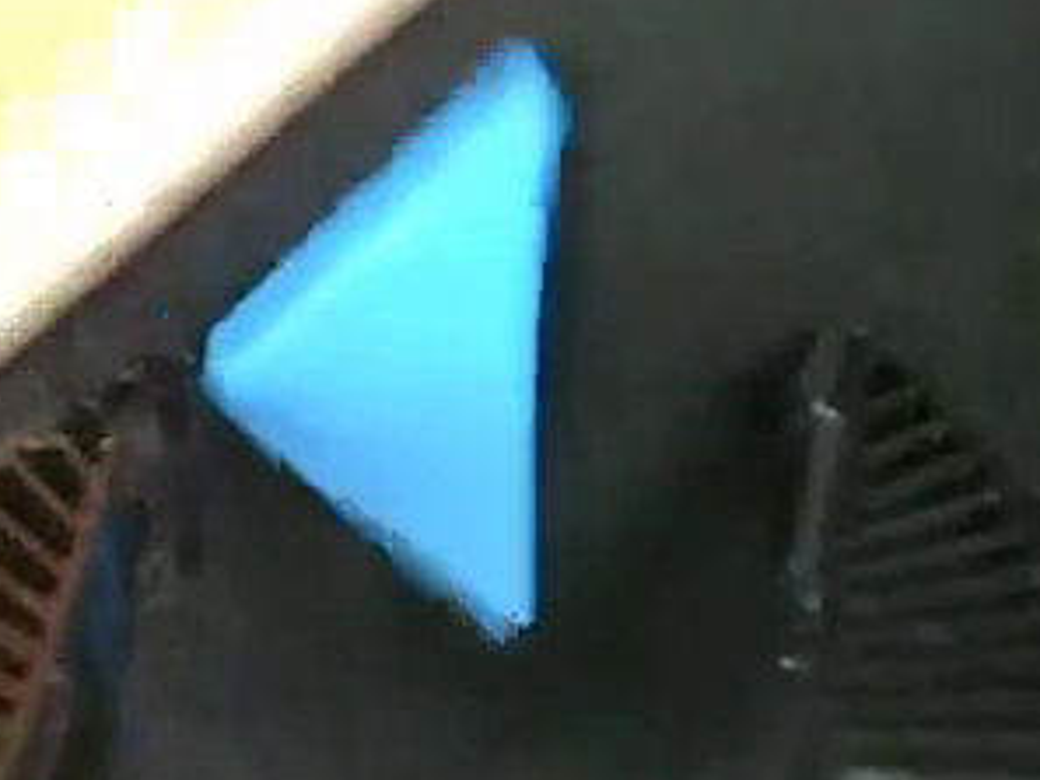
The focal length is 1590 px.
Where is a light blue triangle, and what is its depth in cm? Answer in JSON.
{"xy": [425, 330], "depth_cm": 11.7}
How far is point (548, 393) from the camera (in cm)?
13.1
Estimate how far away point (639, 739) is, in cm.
14.7
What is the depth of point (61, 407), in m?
0.131
